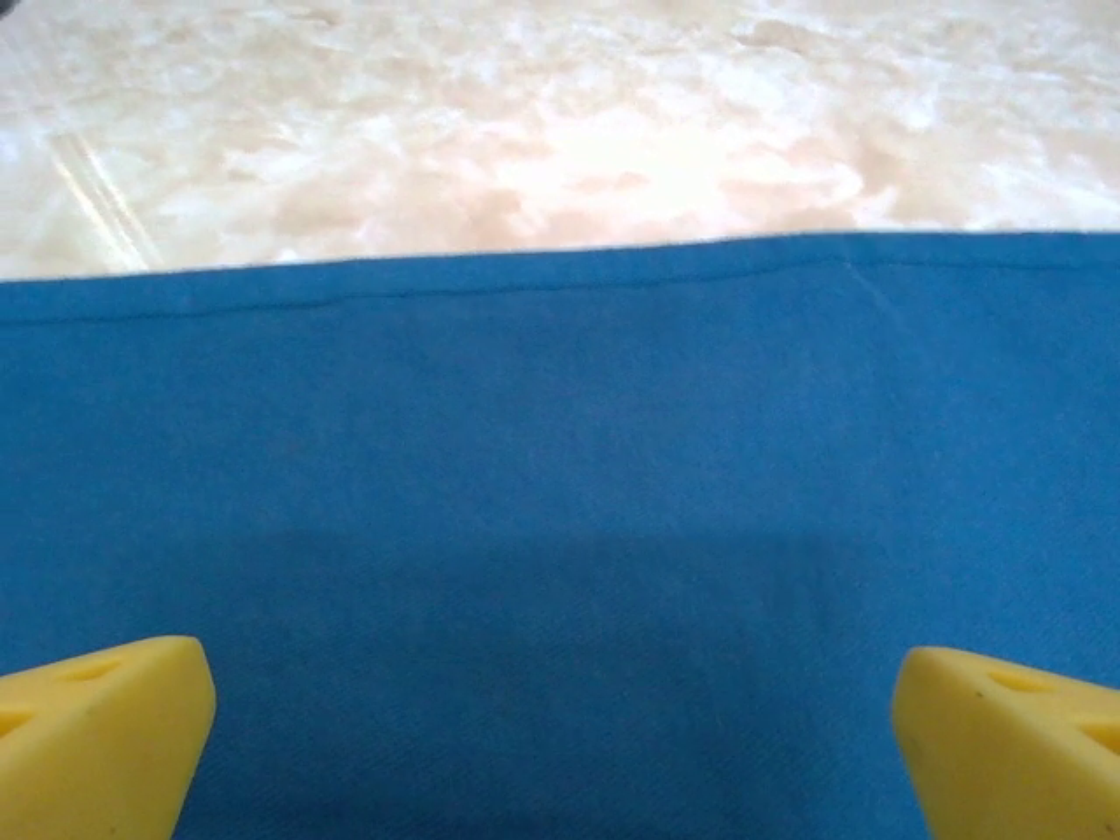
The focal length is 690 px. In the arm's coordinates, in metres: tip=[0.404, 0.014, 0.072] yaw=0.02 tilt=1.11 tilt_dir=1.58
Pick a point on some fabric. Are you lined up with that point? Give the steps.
Fabric: pixel (562, 546)
Where the gripper would land if lowered straight down: (546, 757)
Error right in the image ≈ 0.003 m
Error up in the image ≈ 0.045 m
Image right, in the arm's axes = (cos(yaw), sin(yaw)) = (cos(0.02), sin(0.02)) = (1.000, 0.020)
Image up, in the arm's axes = (-sin(yaw), cos(yaw)) = (-0.020, 1.000)
Move = error right × image right + error up × image up = 0.003 × (1.000, 0.020) + 0.045 × (-0.020, 1.000) = (0.002, 0.045) m
Goal = tip + move = (0.404, 0.014) + (0.002, 0.045) = (0.406, 0.059) m
Distance to move = √(0.002² + 0.045²) = 0.045 m
Lined up (within 0.02 m)? 0.045 ≥ 0.02, so no
